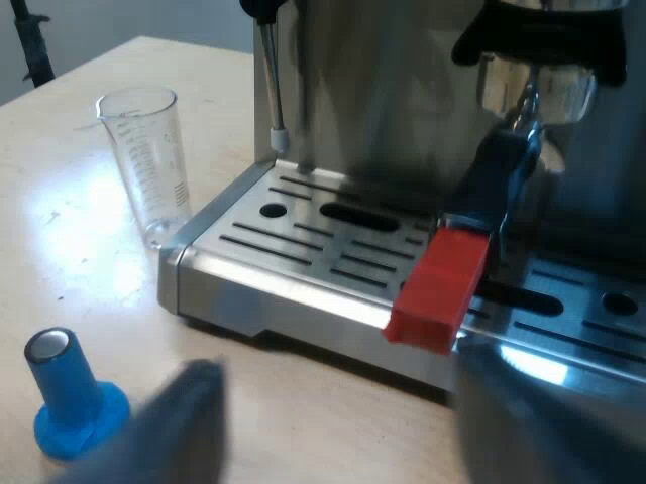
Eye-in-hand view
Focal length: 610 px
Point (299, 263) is 57 millimeters above the work surface.
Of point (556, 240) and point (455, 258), point (455, 258) is higher.
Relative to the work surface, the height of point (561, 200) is 78 millimeters.
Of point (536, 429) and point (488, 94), point (488, 94) is lower.
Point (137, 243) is 0 millimeters above the work surface.
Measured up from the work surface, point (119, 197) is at 0 millimeters.
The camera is 296 millimeters above the work surface.
